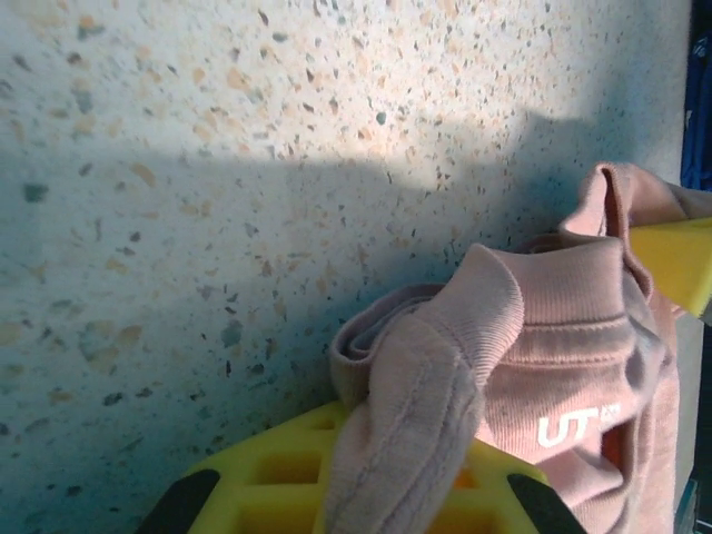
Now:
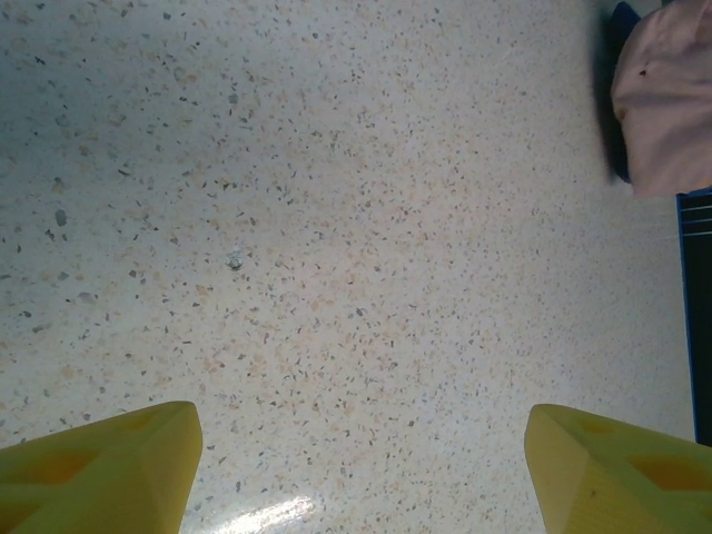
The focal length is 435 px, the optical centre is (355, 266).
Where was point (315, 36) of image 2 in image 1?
[381, 119]
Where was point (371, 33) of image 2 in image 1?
[464, 83]
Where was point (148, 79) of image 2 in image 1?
[4, 400]
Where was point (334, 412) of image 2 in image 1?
out of view
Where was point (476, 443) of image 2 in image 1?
out of view
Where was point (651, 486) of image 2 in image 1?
on the gripper
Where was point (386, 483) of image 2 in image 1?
out of view
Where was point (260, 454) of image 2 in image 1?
out of view
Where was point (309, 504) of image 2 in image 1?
out of view
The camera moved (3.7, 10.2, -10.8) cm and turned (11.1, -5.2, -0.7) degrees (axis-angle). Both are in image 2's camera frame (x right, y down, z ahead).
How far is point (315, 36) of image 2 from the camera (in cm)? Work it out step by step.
Same point in image 1: (381, 119)
Lens distortion: small
Without the rotation = (381, 119) rotated by (-11.1, 5.2, 0.7) degrees = (420, 208)
Shift in y = 208 - 36 = 172 px
Pixels from centre = 208 - 266 = -58 px
Depth = (focal length * move down - pixels from centre * move ahead) / shift = (435 * 10.2 - (-58) * (-10.8)) / 172 = (4437 - 626.4) / 172 = 3810.6 / 172 = 22.2 cm
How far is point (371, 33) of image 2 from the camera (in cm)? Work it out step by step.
Same point in image 1: (464, 83)
Lens distortion: small
Without the rotation = (464, 83) rotated by (-11.1, 5.2, 0.7) degrees = (501, 174)
Shift in y = 174 - 33 = 141 px
Pixels from centre = 174 - 266 = -92 px
Depth = (focal length * move down - pixels from centre * move ahead) / shift = (435 * 10.2 - (-92) * (-10.8)) / 141 = (4437 - 993.6) / 141 = 3443.4 / 141 = 24.4 cm
